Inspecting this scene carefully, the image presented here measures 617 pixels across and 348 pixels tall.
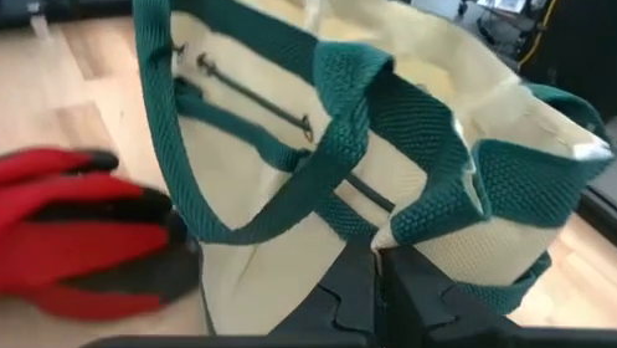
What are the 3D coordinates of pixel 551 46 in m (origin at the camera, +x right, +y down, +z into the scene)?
(1.269, -0.664, 2.028)

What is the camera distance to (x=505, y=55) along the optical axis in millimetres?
2298

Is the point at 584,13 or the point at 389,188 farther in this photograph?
the point at 584,13

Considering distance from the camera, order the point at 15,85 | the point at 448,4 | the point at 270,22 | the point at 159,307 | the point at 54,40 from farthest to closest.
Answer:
the point at 448,4
the point at 54,40
the point at 15,85
the point at 159,307
the point at 270,22

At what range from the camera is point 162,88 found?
0.426ft

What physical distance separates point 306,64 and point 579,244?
288 millimetres

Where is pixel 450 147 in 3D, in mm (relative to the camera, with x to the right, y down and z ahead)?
(33, -6, 92)

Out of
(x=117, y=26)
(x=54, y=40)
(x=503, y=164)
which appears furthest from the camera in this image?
(x=117, y=26)

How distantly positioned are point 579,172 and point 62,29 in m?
0.450

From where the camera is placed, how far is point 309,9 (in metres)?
0.139

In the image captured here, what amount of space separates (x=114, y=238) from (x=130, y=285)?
0.083ft

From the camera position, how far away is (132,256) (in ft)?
0.692

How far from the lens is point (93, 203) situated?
0.665 ft

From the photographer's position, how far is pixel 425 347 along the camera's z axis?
0.060m

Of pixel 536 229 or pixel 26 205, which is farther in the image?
pixel 26 205

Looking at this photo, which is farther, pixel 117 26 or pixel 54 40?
pixel 117 26

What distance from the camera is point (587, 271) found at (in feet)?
0.912

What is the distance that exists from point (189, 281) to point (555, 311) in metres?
0.231

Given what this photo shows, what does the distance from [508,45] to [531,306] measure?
252.1 cm

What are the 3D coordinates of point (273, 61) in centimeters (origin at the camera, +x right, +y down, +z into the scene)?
(-1.0, -3.4, 12.3)

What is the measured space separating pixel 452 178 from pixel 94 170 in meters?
0.201

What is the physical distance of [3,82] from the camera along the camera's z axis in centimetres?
33.5

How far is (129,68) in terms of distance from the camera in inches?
14.60
